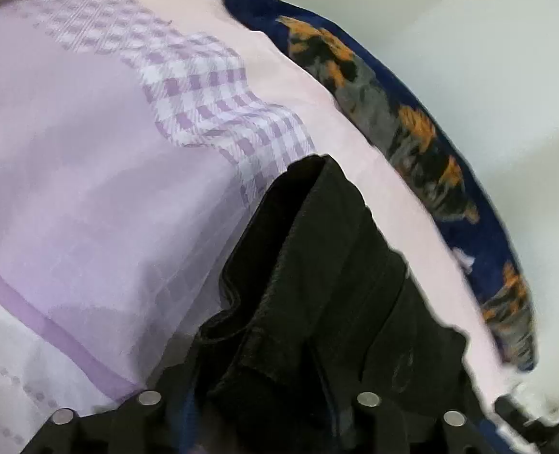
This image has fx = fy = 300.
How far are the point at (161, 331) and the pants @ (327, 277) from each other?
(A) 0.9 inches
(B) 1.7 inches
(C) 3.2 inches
(C)
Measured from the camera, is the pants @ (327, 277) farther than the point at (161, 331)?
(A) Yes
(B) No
(A)
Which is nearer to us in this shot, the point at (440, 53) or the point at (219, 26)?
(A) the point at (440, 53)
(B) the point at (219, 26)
(B)
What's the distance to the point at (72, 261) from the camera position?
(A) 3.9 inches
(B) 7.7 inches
(A)
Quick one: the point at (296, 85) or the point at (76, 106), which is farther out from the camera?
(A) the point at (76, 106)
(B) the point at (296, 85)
(B)
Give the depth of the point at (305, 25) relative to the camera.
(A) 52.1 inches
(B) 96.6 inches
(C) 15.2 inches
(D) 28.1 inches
(C)
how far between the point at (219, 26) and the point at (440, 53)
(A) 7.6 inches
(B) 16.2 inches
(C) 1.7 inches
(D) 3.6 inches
(B)
